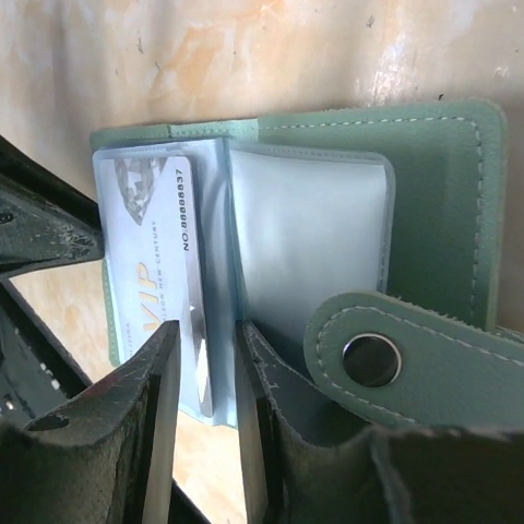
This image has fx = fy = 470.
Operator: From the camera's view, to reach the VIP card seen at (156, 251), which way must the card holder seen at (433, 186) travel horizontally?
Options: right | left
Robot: left
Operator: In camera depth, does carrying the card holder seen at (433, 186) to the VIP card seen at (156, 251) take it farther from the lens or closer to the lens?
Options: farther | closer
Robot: farther
